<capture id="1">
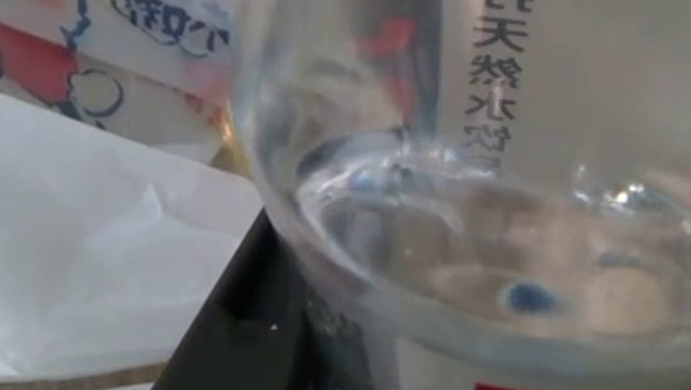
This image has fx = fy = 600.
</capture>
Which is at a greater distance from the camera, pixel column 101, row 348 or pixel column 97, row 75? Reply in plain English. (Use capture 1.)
Farther: pixel column 97, row 75
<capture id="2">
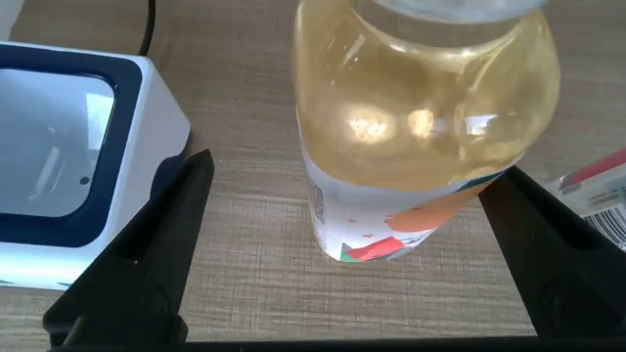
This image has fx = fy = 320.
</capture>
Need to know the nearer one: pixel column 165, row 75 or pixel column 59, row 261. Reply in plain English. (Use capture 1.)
Going with pixel column 59, row 261.
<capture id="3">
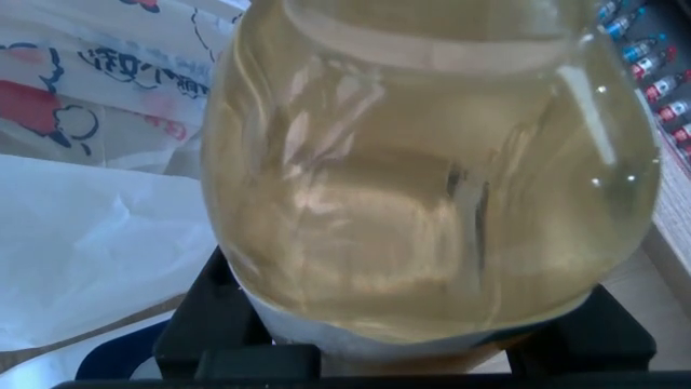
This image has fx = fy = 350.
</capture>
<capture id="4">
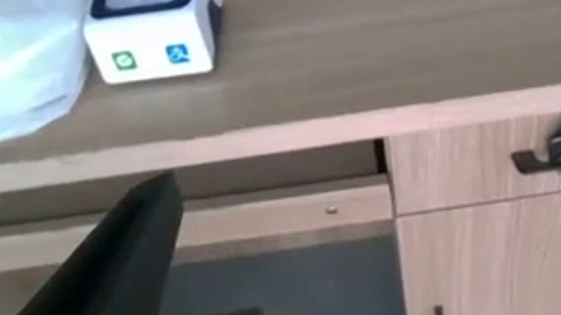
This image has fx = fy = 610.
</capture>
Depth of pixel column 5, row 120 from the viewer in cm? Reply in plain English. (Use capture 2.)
Roughly 14.1 cm.
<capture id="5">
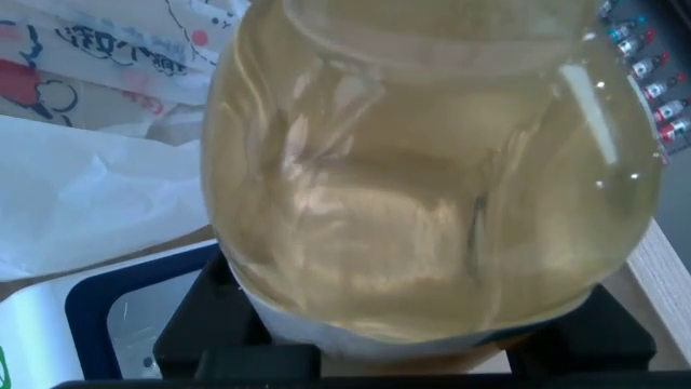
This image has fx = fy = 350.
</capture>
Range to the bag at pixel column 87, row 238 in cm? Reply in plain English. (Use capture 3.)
Around 11.8 cm.
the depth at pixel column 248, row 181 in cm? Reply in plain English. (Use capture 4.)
Looks like 57.2 cm.
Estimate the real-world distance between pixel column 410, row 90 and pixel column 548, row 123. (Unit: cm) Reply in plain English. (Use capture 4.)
Looks like 12.4 cm.
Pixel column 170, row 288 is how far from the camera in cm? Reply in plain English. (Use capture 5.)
It's about 16.4 cm away.
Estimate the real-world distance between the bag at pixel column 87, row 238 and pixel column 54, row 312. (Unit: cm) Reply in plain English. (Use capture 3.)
It comes to 2.5 cm.
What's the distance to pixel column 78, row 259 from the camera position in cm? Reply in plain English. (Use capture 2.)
I'd say 12.2 cm.
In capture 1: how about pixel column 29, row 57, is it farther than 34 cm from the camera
No.
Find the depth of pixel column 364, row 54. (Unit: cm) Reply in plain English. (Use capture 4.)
Depth: 53.2 cm.
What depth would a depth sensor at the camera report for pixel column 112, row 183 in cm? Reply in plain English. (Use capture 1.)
Depth: 15.3 cm.
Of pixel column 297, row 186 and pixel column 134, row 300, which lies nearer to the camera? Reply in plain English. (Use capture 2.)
Pretty sure it's pixel column 134, row 300.
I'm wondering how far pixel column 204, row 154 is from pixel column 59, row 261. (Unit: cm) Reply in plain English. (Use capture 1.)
It's about 13.4 cm.
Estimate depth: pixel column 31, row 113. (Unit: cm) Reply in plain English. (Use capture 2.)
It's roughly 14.3 cm from the lens.
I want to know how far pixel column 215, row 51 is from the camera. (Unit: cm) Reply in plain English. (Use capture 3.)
28.4 cm from the camera.
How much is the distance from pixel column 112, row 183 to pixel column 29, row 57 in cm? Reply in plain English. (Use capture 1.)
Around 12.4 cm, point to point.
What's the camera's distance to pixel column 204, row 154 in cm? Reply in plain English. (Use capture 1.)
27.8 cm.
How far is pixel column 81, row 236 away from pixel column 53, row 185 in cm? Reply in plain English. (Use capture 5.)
Approximately 2.2 cm.
